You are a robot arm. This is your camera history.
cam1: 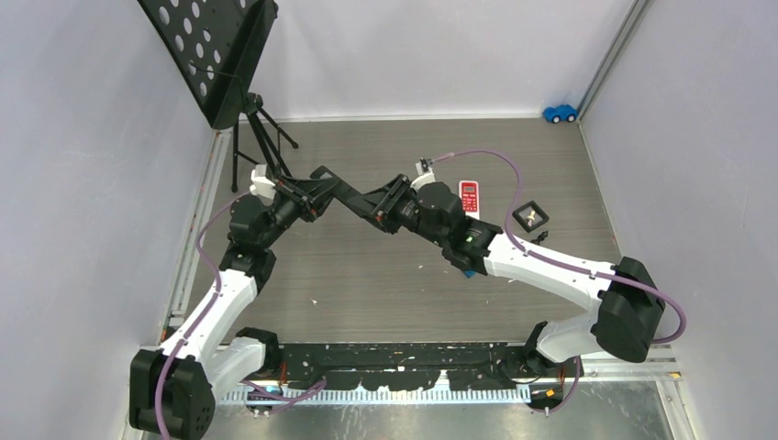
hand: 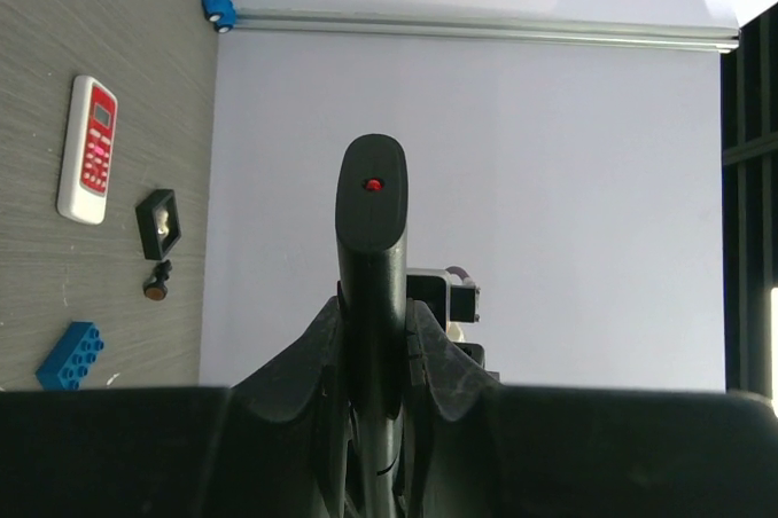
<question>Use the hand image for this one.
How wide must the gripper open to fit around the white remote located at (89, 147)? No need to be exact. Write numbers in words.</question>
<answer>Forty-six millimetres</answer>
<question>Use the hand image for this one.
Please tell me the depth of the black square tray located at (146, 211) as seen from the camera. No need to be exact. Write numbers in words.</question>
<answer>Five hundred eighty-five millimetres</answer>
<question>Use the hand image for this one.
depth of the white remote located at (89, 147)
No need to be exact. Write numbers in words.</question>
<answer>Four hundred fifty-three millimetres</answer>
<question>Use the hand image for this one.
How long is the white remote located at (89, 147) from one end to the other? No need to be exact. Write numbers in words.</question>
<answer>One hundred thirty-seven millimetres</answer>
